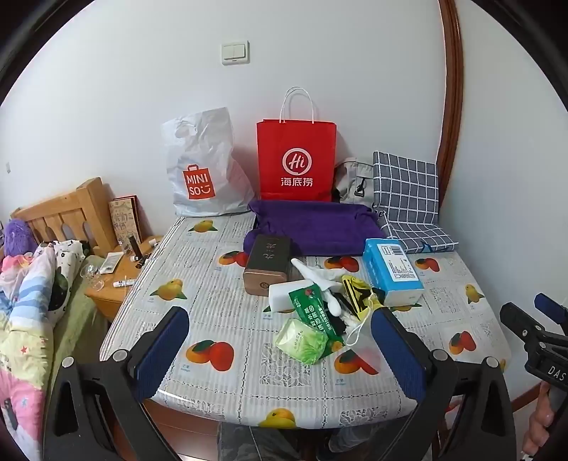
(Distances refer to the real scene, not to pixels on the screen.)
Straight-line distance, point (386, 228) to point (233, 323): 456 mm.
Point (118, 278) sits 659 mm from the camera.
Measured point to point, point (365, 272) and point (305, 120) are 503 mm apart.
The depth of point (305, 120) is 620 mm.
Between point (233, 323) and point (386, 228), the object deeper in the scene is point (386, 228).
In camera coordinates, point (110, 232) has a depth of 783 mm.
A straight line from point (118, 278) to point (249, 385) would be 691 mm long.
